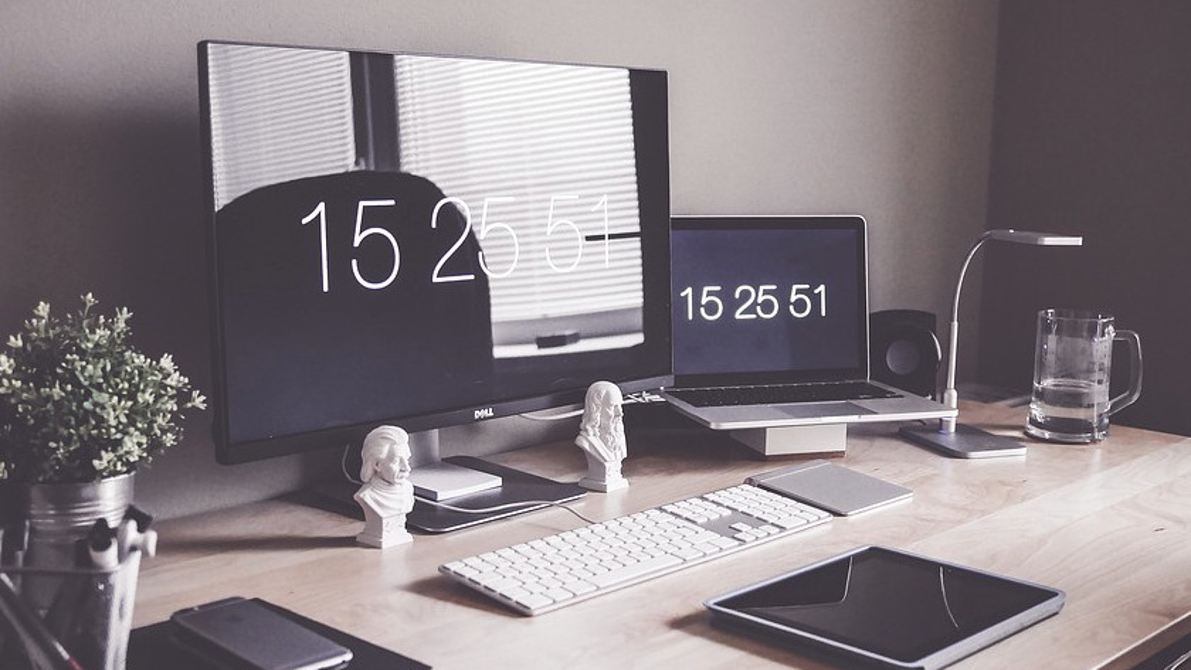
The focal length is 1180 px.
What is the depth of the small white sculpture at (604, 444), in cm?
157.0
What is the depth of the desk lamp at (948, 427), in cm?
187.0
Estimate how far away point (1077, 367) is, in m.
1.93
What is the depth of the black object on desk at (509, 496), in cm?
150.1
